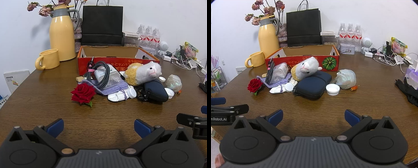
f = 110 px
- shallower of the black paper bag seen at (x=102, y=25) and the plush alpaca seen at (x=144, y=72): The plush alpaca
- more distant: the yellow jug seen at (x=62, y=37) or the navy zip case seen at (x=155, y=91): The yellow jug
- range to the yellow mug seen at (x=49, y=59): 44.0 centimetres
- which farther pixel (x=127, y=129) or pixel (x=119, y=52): Pixel (x=119, y=52)
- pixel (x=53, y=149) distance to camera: 5.6 centimetres
